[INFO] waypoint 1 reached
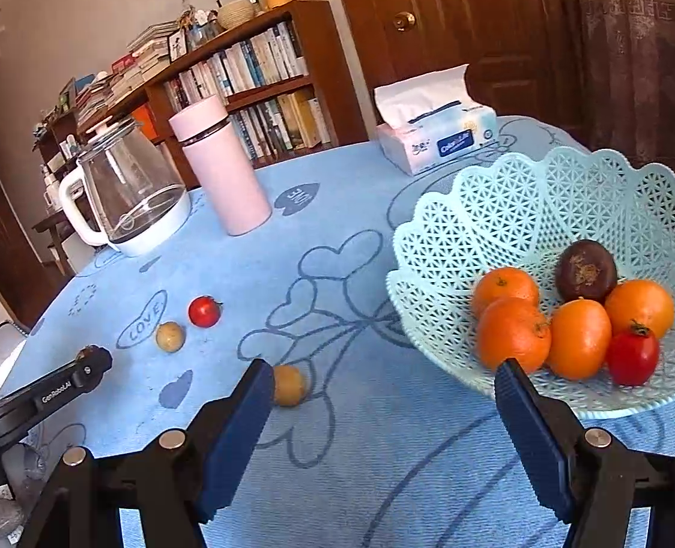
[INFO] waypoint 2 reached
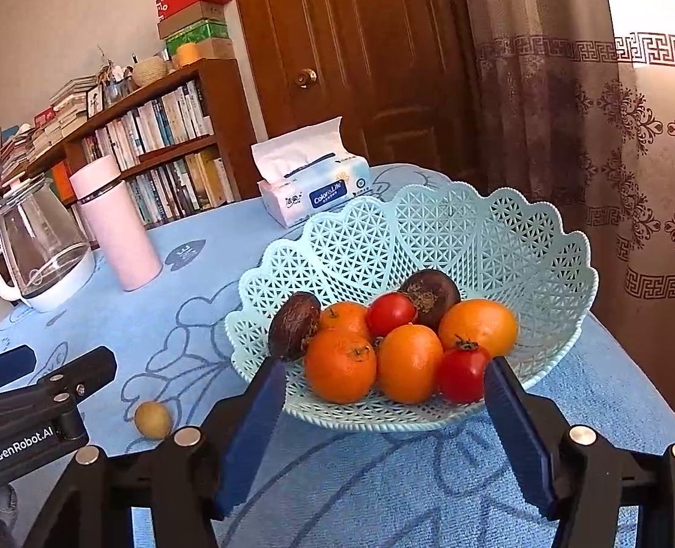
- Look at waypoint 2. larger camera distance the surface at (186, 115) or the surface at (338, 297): The surface at (186, 115).
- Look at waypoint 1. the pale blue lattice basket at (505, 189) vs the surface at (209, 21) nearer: The pale blue lattice basket at (505, 189).
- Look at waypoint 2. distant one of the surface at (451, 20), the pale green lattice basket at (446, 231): The surface at (451, 20).
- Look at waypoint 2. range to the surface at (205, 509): 6.1 cm.
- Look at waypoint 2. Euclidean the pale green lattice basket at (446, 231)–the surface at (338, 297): 9.7 cm.
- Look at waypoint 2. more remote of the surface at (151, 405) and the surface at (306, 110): The surface at (306, 110).
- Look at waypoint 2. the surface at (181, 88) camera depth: 109.9 cm.
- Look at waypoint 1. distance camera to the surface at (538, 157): 34.2 cm.
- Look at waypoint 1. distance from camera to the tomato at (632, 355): 12.2 cm.
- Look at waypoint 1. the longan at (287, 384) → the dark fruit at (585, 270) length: 18.5 cm.
